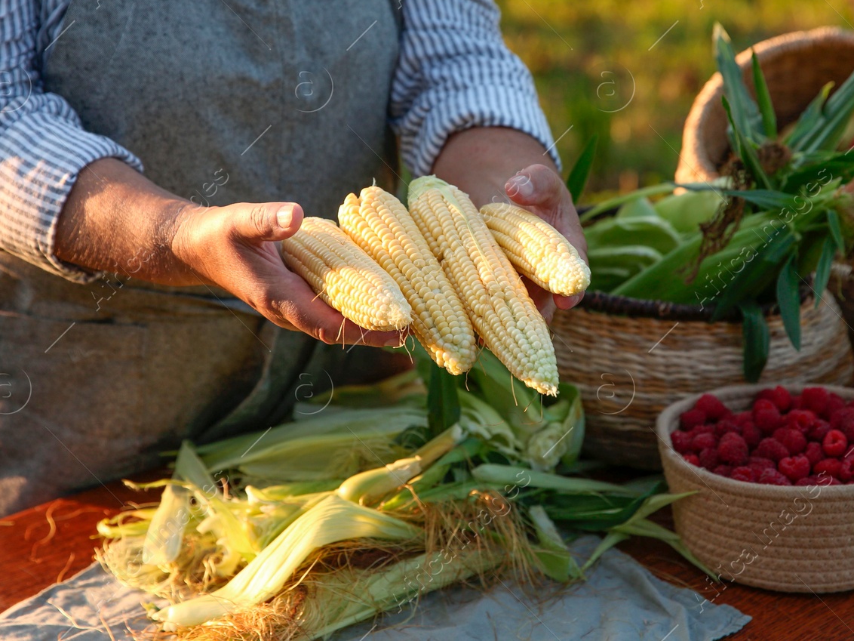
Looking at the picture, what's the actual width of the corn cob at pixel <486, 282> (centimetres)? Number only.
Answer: 4.9
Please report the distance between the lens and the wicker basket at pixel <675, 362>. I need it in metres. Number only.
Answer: 1.519
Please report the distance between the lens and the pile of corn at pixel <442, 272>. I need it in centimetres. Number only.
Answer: 127.6
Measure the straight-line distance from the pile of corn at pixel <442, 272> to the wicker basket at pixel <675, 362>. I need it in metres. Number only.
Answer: 0.339
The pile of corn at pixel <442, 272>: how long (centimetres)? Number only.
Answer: 23.2
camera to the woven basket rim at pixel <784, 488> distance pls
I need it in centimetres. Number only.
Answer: 131.7
